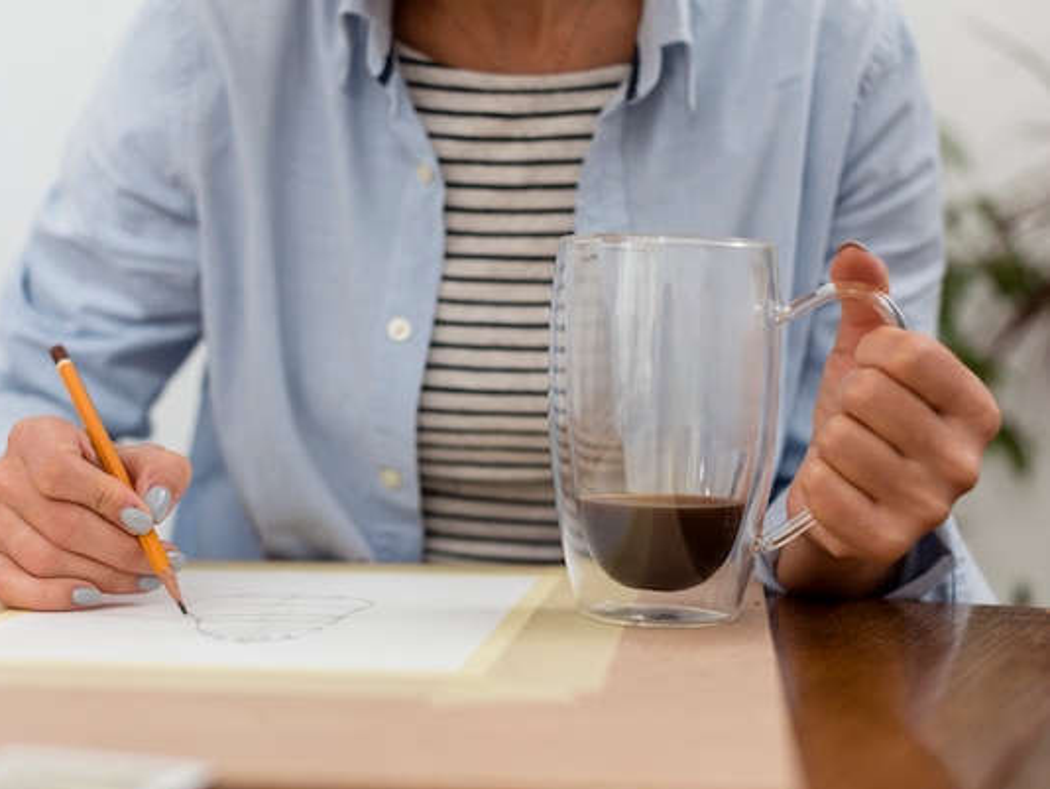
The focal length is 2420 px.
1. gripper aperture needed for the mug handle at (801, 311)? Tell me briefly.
I'd estimate 0.05 m.
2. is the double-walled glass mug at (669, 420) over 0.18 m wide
No.
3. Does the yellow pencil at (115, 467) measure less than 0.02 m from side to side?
Yes.
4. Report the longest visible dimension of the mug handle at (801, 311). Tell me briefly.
I'd say 0.11 m.
